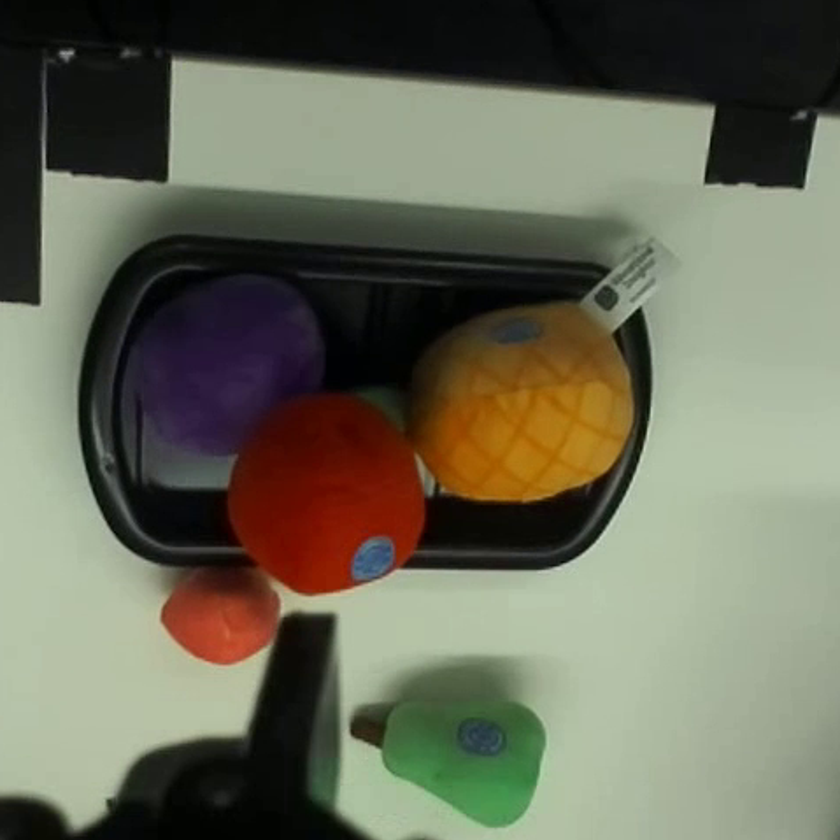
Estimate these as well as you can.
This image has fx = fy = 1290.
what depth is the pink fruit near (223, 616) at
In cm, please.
58.7
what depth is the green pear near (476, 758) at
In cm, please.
64.1
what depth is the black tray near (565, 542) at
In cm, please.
63.0
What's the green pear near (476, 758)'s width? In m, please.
0.082
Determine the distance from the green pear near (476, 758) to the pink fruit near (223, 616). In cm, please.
15.0
